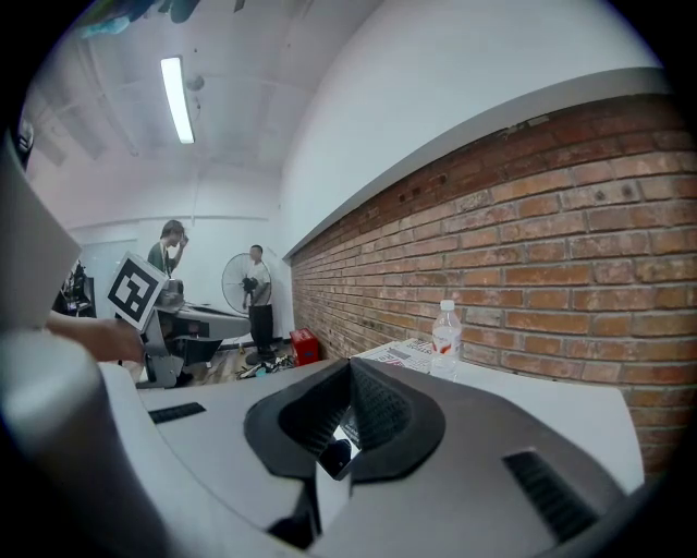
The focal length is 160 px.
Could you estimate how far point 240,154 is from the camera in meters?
2.06

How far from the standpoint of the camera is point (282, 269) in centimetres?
262.2

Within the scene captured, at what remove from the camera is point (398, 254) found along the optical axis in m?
0.70

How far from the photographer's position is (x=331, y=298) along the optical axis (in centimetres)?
129.3

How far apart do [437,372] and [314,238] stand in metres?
1.52

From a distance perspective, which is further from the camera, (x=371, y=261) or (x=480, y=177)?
(x=371, y=261)

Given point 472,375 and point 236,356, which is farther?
point 236,356

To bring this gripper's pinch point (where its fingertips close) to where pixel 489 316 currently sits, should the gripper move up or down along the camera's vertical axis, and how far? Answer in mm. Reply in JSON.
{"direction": "down", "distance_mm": 60}

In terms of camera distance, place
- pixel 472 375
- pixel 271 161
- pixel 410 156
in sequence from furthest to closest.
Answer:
pixel 271 161
pixel 410 156
pixel 472 375

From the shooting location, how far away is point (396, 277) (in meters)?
0.71

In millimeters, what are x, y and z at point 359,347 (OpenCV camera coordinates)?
(62, 426, 963)

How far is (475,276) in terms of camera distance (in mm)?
427

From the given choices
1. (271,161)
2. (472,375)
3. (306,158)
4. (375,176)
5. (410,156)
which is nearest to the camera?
(472,375)

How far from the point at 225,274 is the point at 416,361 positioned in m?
2.68

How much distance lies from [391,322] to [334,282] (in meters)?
0.60

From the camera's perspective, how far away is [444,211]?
50.1cm

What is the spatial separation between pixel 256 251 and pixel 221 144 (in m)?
1.85

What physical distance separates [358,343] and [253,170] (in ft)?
10.68

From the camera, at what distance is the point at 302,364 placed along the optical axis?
1.34 metres

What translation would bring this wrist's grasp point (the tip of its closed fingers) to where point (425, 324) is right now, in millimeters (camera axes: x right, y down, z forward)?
(294, 125, 477)

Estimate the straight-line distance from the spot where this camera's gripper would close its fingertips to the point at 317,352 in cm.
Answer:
145.9

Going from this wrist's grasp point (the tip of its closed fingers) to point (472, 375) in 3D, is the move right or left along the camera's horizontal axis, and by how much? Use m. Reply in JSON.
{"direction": "right", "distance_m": 0.358}

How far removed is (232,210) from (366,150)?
103.27 inches

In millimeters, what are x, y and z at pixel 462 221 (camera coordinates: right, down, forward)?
(358, -178, 452)

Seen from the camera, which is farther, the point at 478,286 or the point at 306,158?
the point at 306,158

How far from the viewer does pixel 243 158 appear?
2175mm

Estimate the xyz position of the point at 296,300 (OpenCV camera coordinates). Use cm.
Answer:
(-78.4, 33.6, 235.9)
